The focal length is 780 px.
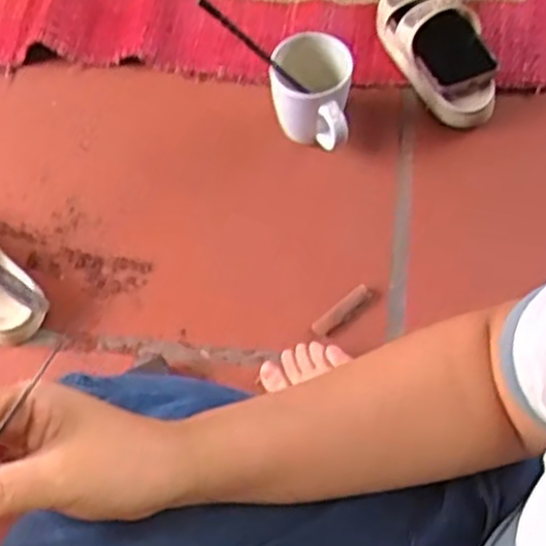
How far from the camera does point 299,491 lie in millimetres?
409

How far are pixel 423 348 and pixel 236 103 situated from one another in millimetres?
549

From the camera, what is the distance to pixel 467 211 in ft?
2.801

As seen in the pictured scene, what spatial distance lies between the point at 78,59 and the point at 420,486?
0.699 meters

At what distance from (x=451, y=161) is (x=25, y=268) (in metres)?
0.464

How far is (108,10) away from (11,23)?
122 mm

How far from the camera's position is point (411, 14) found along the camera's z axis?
0.861m

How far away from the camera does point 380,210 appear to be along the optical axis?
2.928 ft

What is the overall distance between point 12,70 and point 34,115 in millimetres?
70

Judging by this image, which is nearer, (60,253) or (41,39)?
(60,253)

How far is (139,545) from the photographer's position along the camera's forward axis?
1.336 ft

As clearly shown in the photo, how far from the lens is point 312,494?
1.358 feet

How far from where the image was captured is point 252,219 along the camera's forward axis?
0.904m

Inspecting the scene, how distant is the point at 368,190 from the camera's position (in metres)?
0.891

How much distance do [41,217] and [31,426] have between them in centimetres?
53.9

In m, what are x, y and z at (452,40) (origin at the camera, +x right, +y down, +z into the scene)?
(0.204, -0.264, 0.885)

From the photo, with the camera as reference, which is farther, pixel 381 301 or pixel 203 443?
pixel 381 301

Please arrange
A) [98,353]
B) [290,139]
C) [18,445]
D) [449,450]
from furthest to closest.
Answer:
1. [290,139]
2. [98,353]
3. [449,450]
4. [18,445]

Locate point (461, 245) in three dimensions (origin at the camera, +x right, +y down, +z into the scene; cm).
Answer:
(20.6, -3.1, 85.5)

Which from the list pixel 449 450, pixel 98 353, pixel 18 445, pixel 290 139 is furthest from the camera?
pixel 290 139

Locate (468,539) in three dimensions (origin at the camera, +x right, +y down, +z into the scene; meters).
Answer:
(0.112, 0.152, 0.451)

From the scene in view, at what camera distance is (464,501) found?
45.4 cm

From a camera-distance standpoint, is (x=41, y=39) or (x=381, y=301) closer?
(x=381, y=301)
